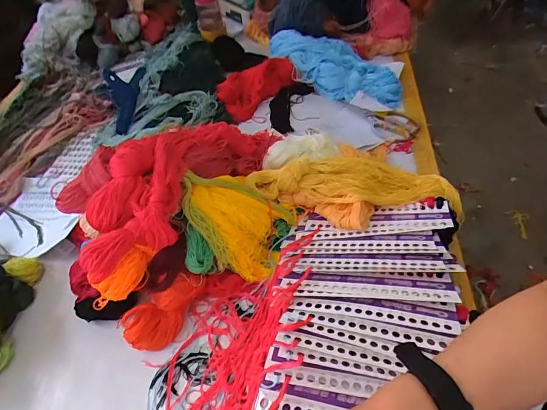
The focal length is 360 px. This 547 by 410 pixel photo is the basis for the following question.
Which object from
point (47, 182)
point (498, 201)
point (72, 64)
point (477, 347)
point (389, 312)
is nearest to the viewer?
point (477, 347)

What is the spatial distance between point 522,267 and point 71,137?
158.1 cm

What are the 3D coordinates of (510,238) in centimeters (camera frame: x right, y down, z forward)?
(90.8, 12.7, 136.3)

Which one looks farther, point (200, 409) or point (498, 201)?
point (498, 201)

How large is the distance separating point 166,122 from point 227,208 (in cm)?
37.6

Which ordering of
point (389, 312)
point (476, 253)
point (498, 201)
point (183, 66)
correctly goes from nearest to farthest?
1. point (389, 312)
2. point (183, 66)
3. point (476, 253)
4. point (498, 201)

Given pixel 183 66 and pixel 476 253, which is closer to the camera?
pixel 183 66

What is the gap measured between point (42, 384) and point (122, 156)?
0.38 m

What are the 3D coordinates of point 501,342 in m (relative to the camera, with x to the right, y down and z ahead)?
(0.187, 0.113, 0.292)

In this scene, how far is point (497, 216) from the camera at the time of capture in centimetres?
156.0

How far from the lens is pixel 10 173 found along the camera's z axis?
87.0cm

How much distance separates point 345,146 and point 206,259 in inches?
14.54

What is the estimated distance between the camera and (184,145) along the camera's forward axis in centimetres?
61.2

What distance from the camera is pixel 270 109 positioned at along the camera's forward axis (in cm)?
97.5

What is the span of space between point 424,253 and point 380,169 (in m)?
0.21

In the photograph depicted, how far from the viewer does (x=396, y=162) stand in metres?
0.80

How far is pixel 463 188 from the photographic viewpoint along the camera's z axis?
1.61 metres

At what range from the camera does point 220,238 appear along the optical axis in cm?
59.1

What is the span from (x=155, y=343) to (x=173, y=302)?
0.07 m

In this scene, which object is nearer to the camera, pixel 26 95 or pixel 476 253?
pixel 26 95

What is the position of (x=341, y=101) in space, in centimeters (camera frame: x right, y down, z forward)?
(18.7, -28.6, 97.8)

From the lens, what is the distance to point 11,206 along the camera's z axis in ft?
2.67

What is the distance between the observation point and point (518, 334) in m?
0.29
